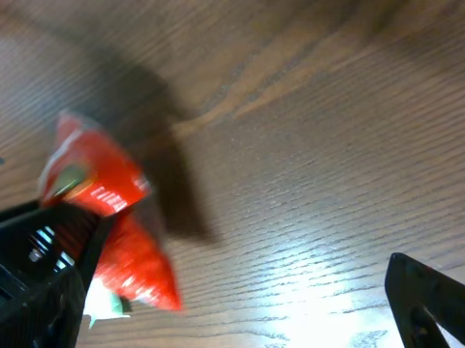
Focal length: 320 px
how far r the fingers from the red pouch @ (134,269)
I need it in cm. ~15.3 centimeters.
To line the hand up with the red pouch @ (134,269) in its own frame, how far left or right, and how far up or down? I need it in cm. 6.8 centimeters left / 8.7 centimeters down.
